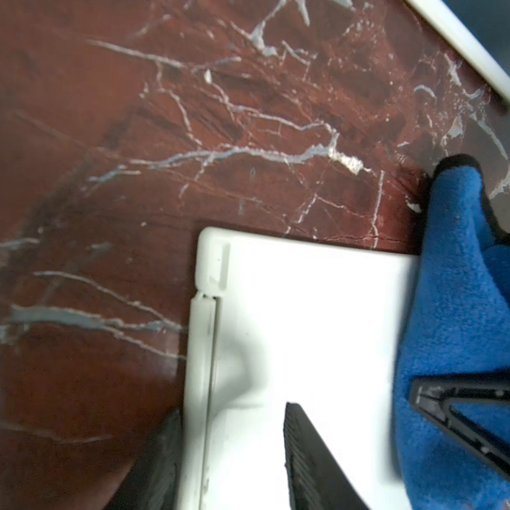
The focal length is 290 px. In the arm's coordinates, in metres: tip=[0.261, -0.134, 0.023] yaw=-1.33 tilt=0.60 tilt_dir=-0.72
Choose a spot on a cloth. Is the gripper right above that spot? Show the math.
Cloth: pixel (484, 294)
Where the gripper would land: (221, 400)
Offset right in the picture ≈ 0.104 m
Offset up in the picture ≈ 0.030 m
Picture right, in the arm's axes = (cos(yaw), sin(yaw)) = (cos(-1.33), sin(-1.33)) = (0.238, -0.971)
Picture up, in the arm's axes = (-sin(yaw), cos(yaw)) = (0.971, 0.238)
Move = offset right · picture right + offset up · picture up = 0.104 · (0.238, -0.971) + 0.030 · (0.971, 0.238) = (0.054, -0.094) m
New position = tip + move = (0.261, -0.134) + (0.054, -0.094) = (0.315, -0.228) m
Length of the move = √(0.054² + (-0.094)²) = 0.108 m
Lined up (within 0.02 m)? 0.108 ≥ 0.02, so no
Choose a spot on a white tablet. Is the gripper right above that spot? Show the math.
White tablet: pixel (495, 32)
Where the gripper would land: (221, 400)
Offset right in the picture ≈ 0.157 m
Offset up in the picture ≈ 0.148 m
Picture right, in the arm's axes = (cos(yaw), sin(yaw)) = (cos(-1.33), sin(-1.33)) = (0.238, -0.971)
Picture up, in the arm's axes = (-sin(yaw), cos(yaw)) = (0.971, 0.238)
Move = offset right · picture right + offset up · picture up = 0.157 · (0.238, -0.971) + 0.148 · (0.971, 0.238) = (0.181, -0.117) m
New position = tip + move = (0.261, -0.134) + (0.181, -0.117) = (0.442, -0.251) m
Length of the move = √(0.181² + (-0.117)²) = 0.216 m
Lined up (within 0.02 m)? 0.216 ≥ 0.02, so no
